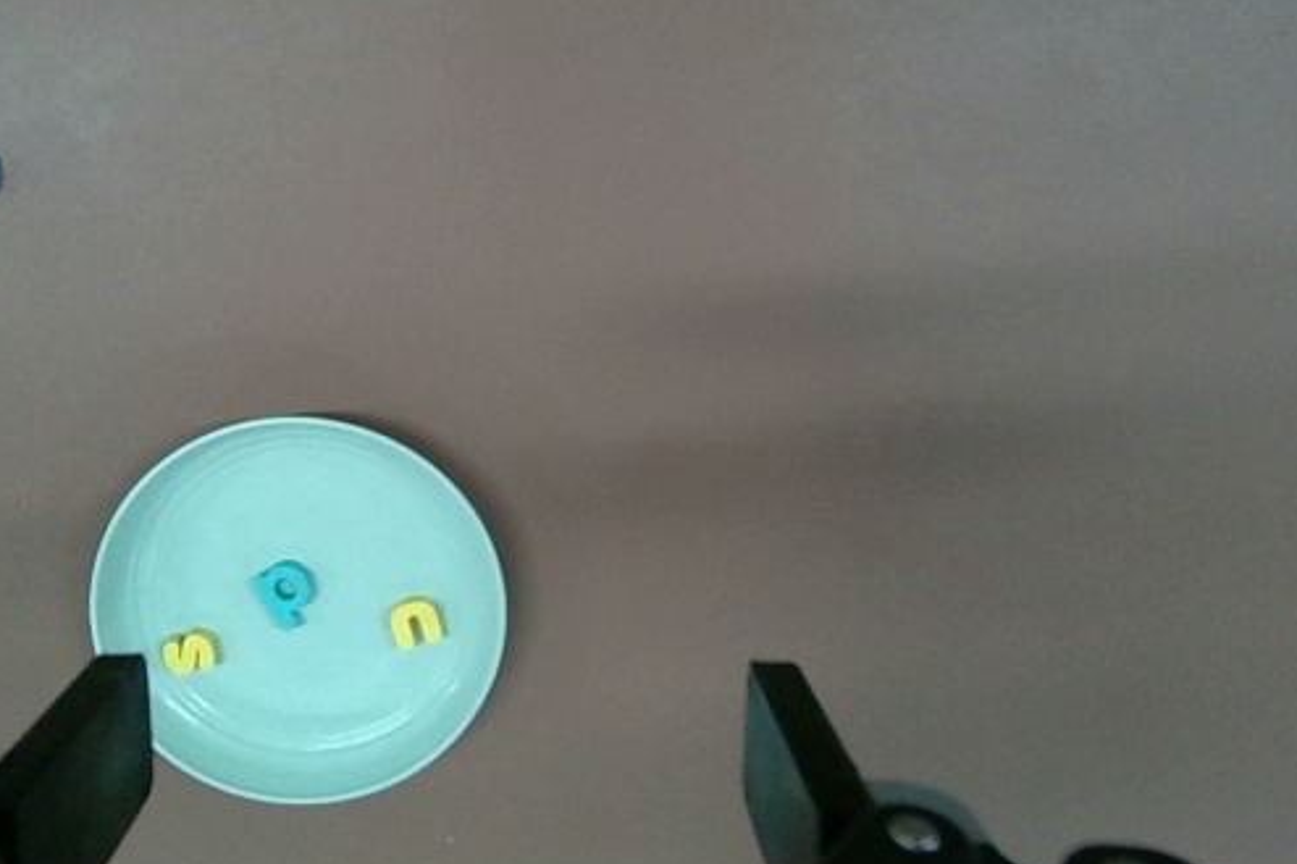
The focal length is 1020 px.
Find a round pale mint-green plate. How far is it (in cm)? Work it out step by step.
Position in the image: (316, 710)
Edges: (202, 438), (403, 777)
Size in the image = sqrt((403 - 202)^2 + (777 - 438)^2) = 394 px
Real size ≈ 19.7 cm
Distance = focal length * real size / size in the image = 1020 * 19.7 / 394 = 51.0 cm
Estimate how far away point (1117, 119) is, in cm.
49.5
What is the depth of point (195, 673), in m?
0.511
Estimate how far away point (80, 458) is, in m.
0.498
